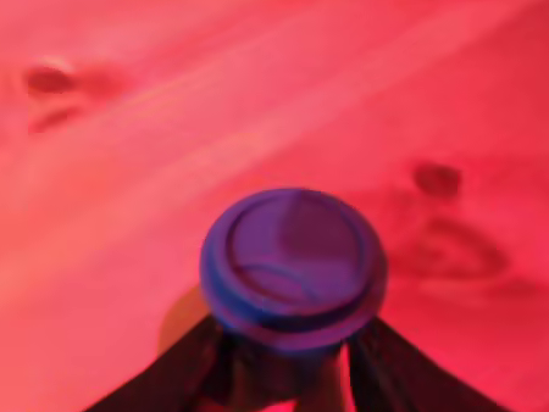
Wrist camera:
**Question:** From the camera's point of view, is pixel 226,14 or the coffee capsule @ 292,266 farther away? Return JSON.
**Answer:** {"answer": "pixel 226,14"}

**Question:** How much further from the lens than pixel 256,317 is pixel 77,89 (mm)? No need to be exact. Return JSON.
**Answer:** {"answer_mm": 83}

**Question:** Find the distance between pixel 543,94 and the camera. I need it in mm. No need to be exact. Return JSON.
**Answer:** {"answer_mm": 198}

